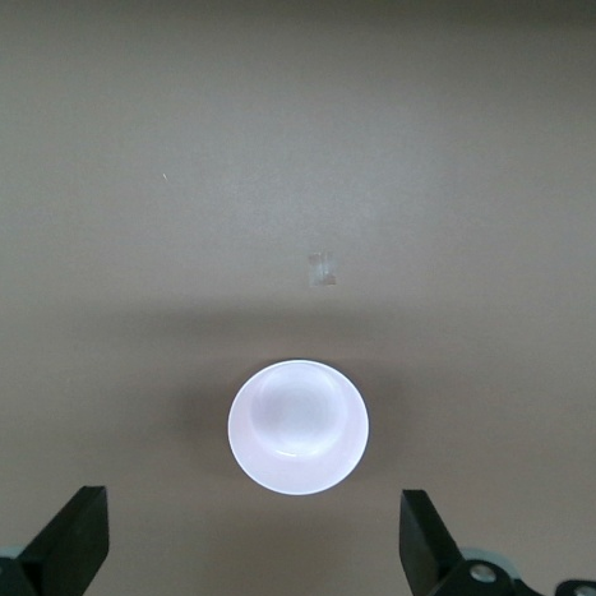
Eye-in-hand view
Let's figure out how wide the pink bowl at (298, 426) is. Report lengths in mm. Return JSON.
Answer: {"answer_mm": 123}
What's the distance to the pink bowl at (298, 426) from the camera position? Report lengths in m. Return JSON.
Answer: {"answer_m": 0.465}
